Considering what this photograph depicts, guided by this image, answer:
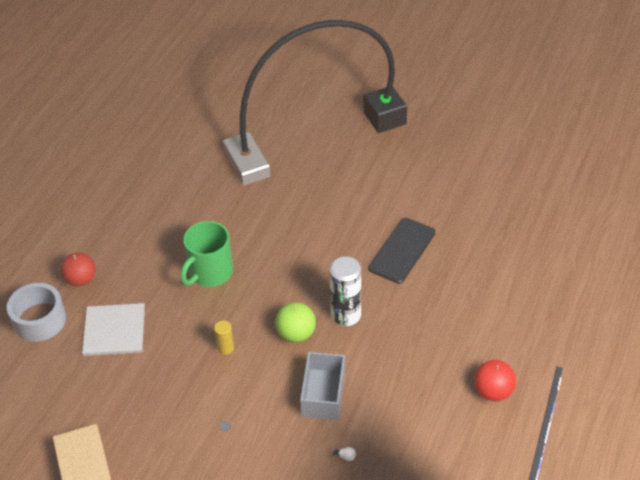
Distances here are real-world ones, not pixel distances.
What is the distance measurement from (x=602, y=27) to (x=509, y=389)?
1.034 metres

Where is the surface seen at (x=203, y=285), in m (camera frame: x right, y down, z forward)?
(-0.212, 0.083, 2.071)

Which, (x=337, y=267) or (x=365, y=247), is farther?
(x=365, y=247)

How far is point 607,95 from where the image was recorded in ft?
7.822

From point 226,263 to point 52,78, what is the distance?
0.703 metres

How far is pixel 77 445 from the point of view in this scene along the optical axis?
181.9 cm

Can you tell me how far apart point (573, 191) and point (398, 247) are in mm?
373

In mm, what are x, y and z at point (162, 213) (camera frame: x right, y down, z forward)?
(-303, -51, 2194)

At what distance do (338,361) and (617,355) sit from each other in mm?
479

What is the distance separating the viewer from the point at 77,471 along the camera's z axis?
178.8 centimetres

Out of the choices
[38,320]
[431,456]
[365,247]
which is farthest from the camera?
[365,247]

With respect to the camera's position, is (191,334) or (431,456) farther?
(191,334)

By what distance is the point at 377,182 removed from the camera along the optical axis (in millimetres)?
2234

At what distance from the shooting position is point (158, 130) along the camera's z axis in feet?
7.702

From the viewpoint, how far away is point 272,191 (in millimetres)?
2225

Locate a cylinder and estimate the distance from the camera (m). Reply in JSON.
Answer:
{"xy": [224, 337], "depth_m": 1.932}

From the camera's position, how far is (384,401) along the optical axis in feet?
6.231

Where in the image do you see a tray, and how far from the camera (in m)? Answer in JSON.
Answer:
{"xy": [323, 386], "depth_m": 1.918}

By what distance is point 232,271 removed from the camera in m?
2.091
